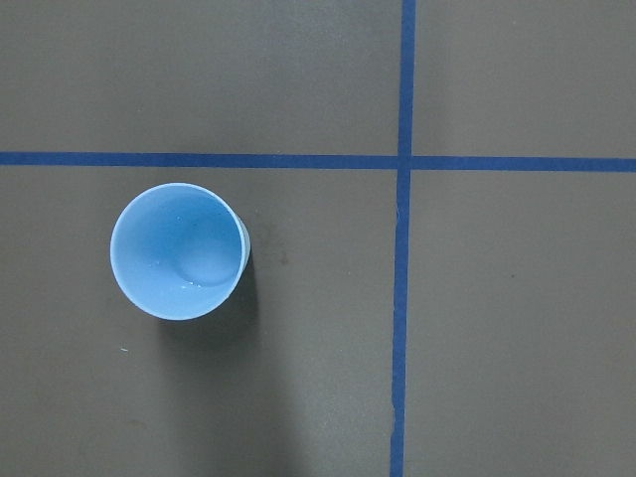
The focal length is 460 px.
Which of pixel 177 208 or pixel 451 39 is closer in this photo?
pixel 177 208

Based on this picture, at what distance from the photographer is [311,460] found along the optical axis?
1.145 ft

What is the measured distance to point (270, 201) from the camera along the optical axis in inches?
13.37

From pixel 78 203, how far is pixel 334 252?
19.4cm

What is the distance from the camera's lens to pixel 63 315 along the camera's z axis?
0.34 meters

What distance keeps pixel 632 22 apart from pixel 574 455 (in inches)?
12.76

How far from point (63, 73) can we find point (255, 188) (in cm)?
16.5

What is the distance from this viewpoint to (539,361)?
0.34 m

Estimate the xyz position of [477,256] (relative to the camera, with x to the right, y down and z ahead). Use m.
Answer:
(0.118, 0.015, 0.340)

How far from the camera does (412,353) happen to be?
34.4cm

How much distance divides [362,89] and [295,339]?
7.52 inches

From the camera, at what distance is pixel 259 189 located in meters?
0.34

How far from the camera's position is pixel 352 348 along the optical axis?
344mm

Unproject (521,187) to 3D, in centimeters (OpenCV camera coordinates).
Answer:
(14.9, -3.6, 33.7)

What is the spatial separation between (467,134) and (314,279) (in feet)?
0.51

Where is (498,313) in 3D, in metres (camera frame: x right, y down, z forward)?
(0.134, 0.057, 0.342)

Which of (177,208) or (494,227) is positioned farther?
(494,227)

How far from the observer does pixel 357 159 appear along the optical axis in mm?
336

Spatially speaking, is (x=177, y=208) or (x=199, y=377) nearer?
(x=177, y=208)

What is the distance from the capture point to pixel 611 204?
33.7 cm

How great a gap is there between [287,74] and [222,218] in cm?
11.6
